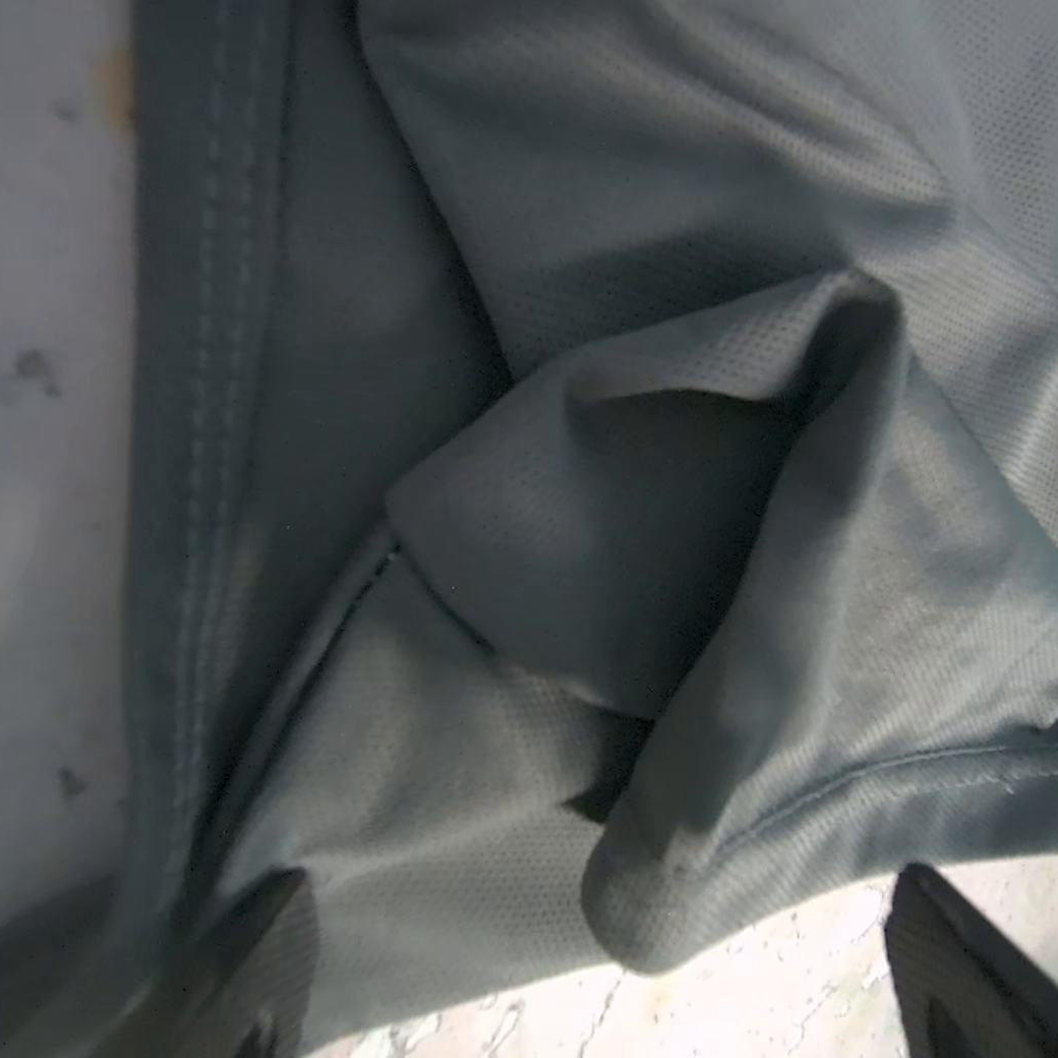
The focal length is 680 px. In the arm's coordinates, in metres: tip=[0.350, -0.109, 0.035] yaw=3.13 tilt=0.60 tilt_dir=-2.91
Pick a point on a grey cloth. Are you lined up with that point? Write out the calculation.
Grey cloth: at (774, 272)
Going straight down, the gripper lands at: (542, 826)
Gap right in the picture ≈ 0.036 m
Gap up in the picture ≈ 0.074 m
Picture right, in the arm's axes = (cos(yaw), sin(yaw)) = (cos(3.13), sin(3.13)) = (-1.000, 0.012)
Picture up, in the arm's axes = (-sin(yaw), cos(yaw)) = (-0.012, -1.000)
Move = gap right * picture right + gap up * picture up = 0.036 * (-1.000, 0.012) + 0.074 * (-0.012, -1.000) = (-0.037, -0.074) m
Goal = tip + move = (0.350, -0.109) + (-0.037, -0.074) = (0.313, -0.183) m
Length of the move = sqrt((-0.037)^2 + (-0.074)^2) = 0.083 m
Lined up (within 0.02 m)? 0.083 >= 0.02, so no
